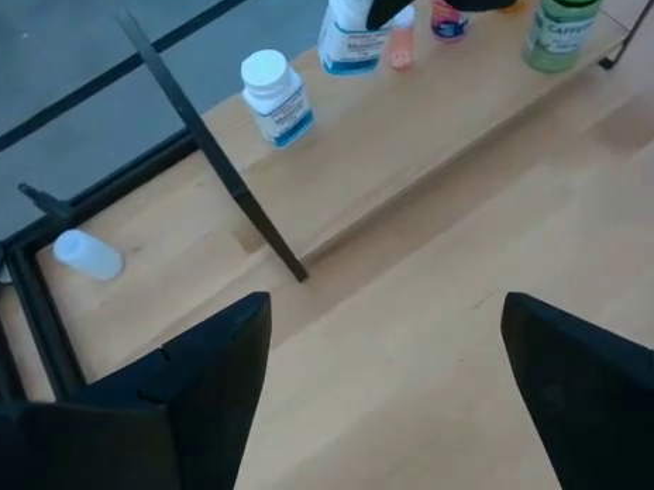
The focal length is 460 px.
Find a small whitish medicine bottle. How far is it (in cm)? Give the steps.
Position in the image: (275, 96)
Opposite edges: (255, 54), (297, 138)
Apparent size = √((297 − 255)² + (138 − 54)²) = 94 px
Real size ≈ 8.6 cm
Distance from the camera = focal length × real size ÷ apparent size = 460 × 8.6 ÷ 94 = 42.1 cm
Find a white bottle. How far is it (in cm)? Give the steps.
Position in the image: (83, 252)
Opposite edges: (56, 239), (121, 271)
Apparent size = √((121 − 56)² + (271 − 239)²) = 72 px
Real size ≈ 6.8 cm
Distance from the camera = focal length × real size ÷ apparent size = 460 × 6.8 ÷ 72 = 43.4 cm
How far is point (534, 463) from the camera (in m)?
0.36
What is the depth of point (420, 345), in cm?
40.5
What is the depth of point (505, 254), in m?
0.43
